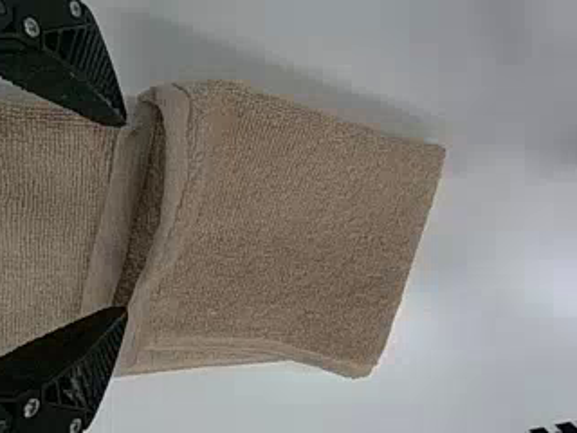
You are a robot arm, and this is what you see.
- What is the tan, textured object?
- A folded towel.
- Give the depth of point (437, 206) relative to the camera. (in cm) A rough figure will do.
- 29 cm
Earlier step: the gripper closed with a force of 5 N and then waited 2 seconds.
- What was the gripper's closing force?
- The gripper closed with a force of 5 N.
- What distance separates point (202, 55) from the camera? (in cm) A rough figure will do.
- 20 cm
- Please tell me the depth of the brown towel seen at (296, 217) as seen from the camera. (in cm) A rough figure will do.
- 24 cm
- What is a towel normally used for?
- Drying things or wiping up.
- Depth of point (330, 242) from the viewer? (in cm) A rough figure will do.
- 25 cm
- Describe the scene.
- A tan, ribbed cloth lies partly folded on a plain, pale surface. Two black gripper fingers reach in from the left, near the fold. A small black-and-white patterned patch shows in the bottom right corner.
